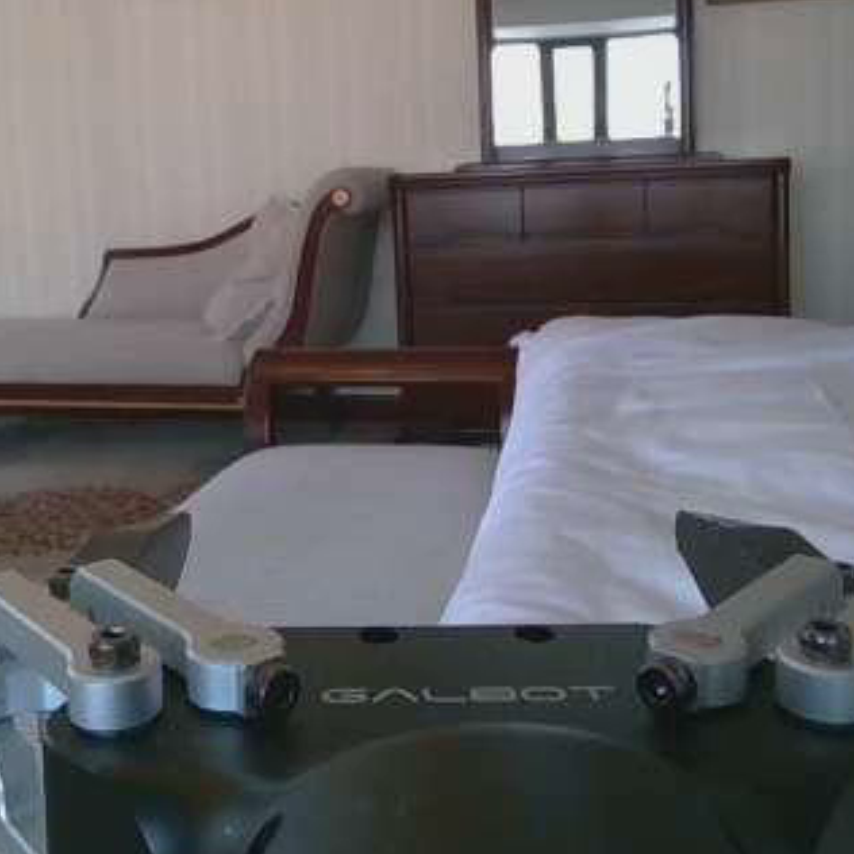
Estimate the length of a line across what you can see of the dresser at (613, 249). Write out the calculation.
Actual size: about 114.0 cm
Endpoints: (395, 258), (786, 243)
Size in pixels = sqrt((786 - 395)^2 + (258 - 243)^2) = 391 px
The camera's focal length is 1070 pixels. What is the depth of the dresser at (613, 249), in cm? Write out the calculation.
Distance from the camera = focal length * actual size / size in pixels = 1070 * 114.0 / 391 = 312.0 cm
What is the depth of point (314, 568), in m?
1.18
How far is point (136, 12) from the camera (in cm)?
386.7
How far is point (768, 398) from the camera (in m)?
1.12
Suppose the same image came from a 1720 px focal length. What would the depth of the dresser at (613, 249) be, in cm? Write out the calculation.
Distance from the camera = focal length * actual size / size in pixels = 1720 * 114.0 / 391 = 501.5 cm
